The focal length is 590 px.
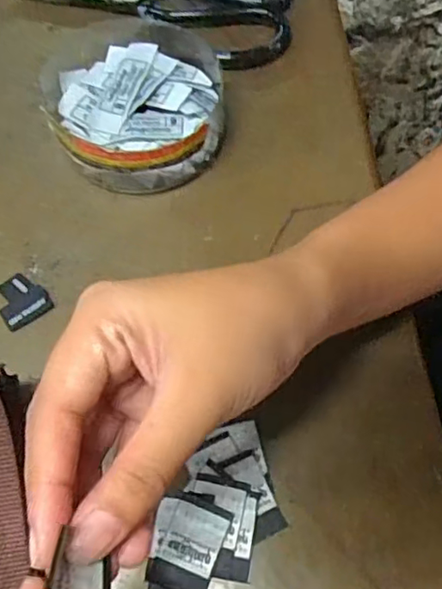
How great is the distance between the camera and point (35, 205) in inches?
13.26

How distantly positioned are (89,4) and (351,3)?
11.04 inches

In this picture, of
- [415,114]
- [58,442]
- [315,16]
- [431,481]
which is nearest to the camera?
[58,442]

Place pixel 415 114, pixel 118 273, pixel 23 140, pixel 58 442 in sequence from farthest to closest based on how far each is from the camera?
pixel 415 114 > pixel 23 140 > pixel 118 273 > pixel 58 442

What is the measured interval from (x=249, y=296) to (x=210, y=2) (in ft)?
0.913

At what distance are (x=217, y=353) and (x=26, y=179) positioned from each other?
209 millimetres

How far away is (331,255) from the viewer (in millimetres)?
226

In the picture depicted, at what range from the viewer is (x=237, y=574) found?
0.247 m

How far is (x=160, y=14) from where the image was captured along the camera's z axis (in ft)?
1.293

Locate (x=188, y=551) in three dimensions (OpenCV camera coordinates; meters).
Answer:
(-0.013, 0.109, 0.249)

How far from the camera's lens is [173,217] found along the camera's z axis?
329mm

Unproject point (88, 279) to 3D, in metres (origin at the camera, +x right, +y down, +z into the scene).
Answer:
(-0.069, -0.008, 0.314)

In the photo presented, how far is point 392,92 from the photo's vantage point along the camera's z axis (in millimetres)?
655

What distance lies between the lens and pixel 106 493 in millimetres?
178

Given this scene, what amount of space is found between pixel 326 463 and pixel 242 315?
110 mm

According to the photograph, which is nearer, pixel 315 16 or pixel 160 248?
pixel 160 248

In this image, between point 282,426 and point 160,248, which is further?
point 160,248

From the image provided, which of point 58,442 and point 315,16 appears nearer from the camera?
point 58,442

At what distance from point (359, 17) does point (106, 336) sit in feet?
1.659

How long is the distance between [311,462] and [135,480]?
0.377ft

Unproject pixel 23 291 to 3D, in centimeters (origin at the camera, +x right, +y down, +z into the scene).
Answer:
(-10.1, -0.1, 30.8)

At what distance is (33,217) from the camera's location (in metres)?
0.333

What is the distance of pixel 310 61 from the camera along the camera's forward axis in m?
0.385
